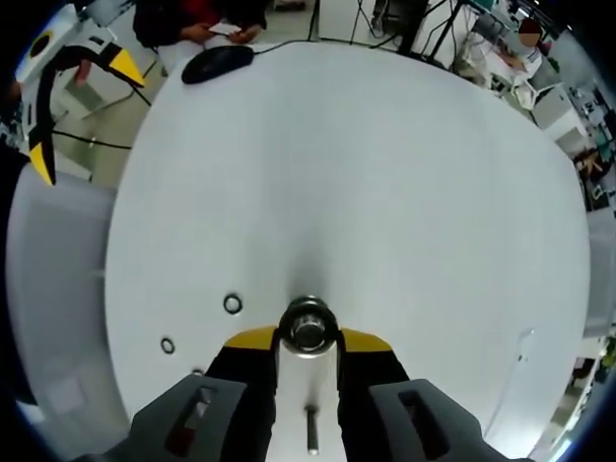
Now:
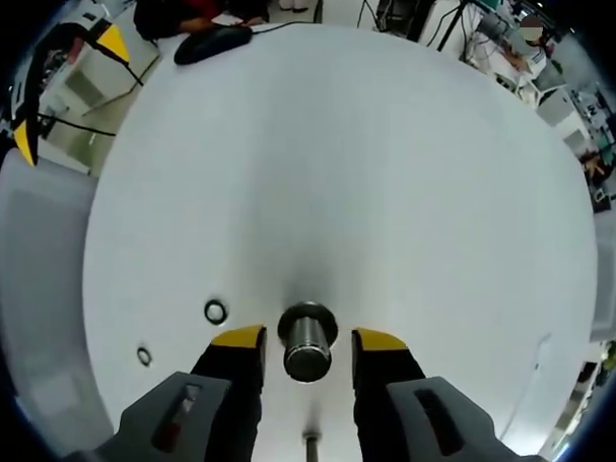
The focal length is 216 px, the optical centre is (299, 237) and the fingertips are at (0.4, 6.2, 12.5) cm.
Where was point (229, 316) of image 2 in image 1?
[243, 307]
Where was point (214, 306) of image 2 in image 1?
[232, 299]
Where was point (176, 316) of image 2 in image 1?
[197, 309]
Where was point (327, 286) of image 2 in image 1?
[325, 282]
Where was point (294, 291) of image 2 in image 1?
[298, 286]
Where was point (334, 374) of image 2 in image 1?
[328, 361]
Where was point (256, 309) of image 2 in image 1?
[265, 301]
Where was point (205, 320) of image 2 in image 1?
[224, 310]
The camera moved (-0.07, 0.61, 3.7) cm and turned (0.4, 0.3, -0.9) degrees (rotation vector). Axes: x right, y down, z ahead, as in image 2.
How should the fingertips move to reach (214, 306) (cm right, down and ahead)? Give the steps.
Match in image 1: (232, 299)
Lens distortion: too large to triangulate
Depth by eye ≈ 14.1 cm
Right of the camera ≈ -6.1 cm
Down from the camera ≈ 4.9 cm
From the fingertips = (right, down, depth) - fingertips = (-6.1, 4.9, 14.1) - (0.4, 6.2, 12.5) = (-6.5, -1.3, 1.6) cm
Between the fingers? no
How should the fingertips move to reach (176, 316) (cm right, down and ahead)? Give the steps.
Match in image 1: (197, 309)
Lens distortion: too large to triangulate
Depth by eye ≈ 14.0 cm
Right of the camera ≈ -9.6 cm
Down from the camera ≈ 6.1 cm
From the fingertips = (right, down, depth) - fingertips = (-9.6, 6.1, 14.0) - (0.4, 6.2, 12.5) = (-10.0, -0.1, 1.5) cm
Between the fingers? no
